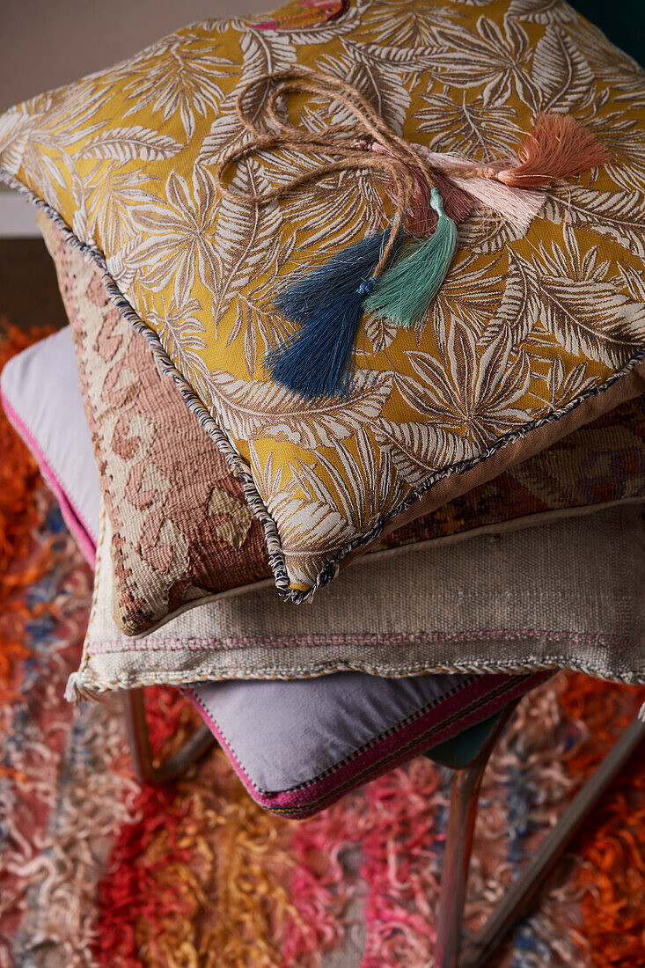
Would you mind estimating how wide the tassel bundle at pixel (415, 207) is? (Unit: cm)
around 19.8cm
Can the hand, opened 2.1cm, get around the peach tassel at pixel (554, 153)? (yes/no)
no
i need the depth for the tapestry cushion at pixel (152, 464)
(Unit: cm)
around 101.9cm
